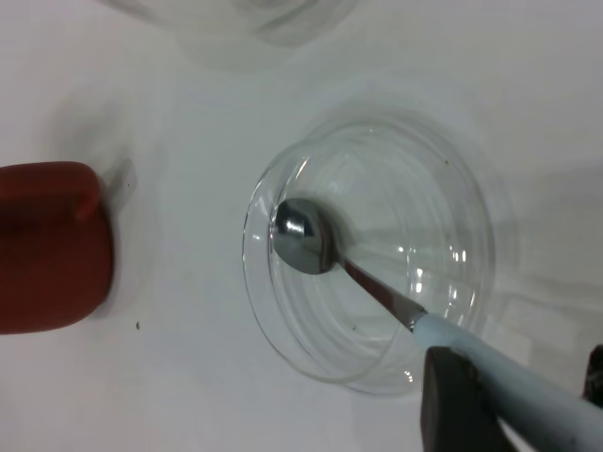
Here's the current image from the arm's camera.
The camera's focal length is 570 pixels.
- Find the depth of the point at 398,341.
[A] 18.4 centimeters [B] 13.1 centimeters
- [A]
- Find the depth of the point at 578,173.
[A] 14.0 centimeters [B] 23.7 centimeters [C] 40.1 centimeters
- [A]
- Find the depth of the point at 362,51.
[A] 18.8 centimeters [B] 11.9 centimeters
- [A]
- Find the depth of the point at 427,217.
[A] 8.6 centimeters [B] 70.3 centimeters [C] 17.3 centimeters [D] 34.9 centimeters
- [C]
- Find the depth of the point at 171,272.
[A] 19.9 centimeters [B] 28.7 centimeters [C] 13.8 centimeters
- [B]
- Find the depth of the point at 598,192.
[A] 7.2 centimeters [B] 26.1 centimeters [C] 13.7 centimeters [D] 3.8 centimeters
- [C]
